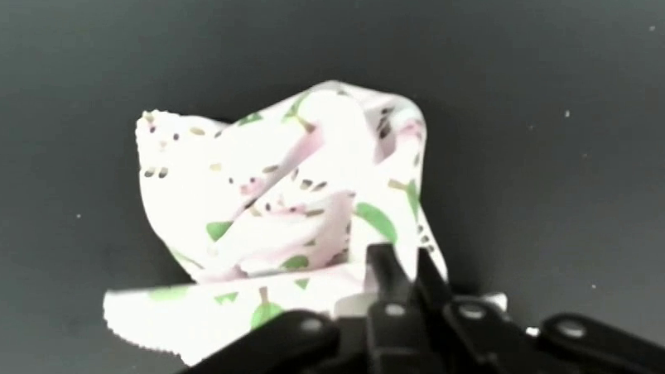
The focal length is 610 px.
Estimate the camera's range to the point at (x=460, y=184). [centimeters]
21.8 centimeters
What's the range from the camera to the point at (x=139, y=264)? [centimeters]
23.3 centimeters
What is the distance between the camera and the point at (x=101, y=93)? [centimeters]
20.6 centimeters
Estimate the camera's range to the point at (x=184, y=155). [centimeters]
19.9 centimeters
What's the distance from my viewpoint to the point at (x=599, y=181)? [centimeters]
21.7 centimeters
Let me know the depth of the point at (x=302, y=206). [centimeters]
19.2 centimeters
